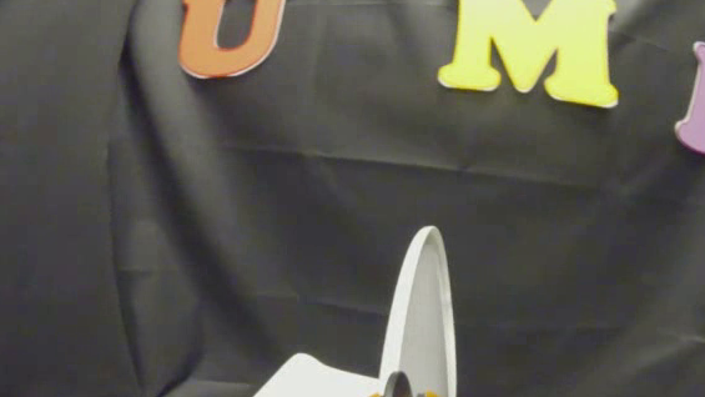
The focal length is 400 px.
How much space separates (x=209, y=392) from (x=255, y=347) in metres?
0.30

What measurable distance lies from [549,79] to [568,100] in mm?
65

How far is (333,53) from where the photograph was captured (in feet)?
2.76

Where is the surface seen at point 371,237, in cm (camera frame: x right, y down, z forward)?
(4.2, 10.2, 91.5)

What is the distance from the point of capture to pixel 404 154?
0.85m

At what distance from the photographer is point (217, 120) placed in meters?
0.92

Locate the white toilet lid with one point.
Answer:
[424,310]

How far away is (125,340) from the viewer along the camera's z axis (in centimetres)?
98.1

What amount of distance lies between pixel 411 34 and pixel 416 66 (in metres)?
0.09

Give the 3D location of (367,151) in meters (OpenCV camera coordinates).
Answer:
(0.031, -0.117, 0.869)

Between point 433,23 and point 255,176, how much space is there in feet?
1.87

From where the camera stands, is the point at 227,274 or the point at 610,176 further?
the point at 227,274

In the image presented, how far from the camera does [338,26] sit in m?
0.83

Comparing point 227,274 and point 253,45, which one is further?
point 227,274

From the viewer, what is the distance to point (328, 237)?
93.9cm

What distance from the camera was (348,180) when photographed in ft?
2.94

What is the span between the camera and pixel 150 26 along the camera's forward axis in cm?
83.4
